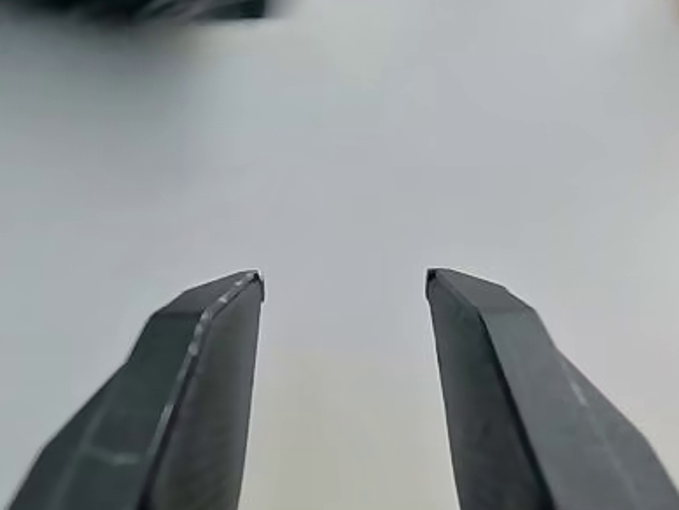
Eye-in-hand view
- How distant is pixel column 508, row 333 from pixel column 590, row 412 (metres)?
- 0.013 m
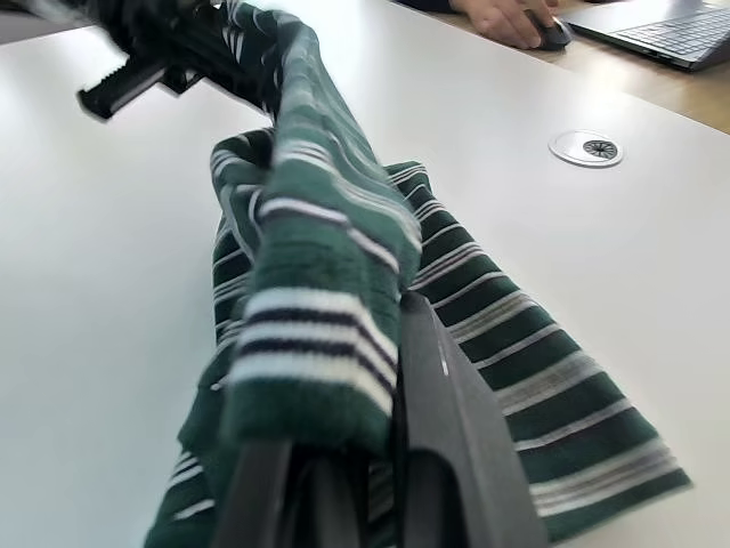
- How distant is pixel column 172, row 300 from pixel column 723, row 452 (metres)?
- 0.297 m
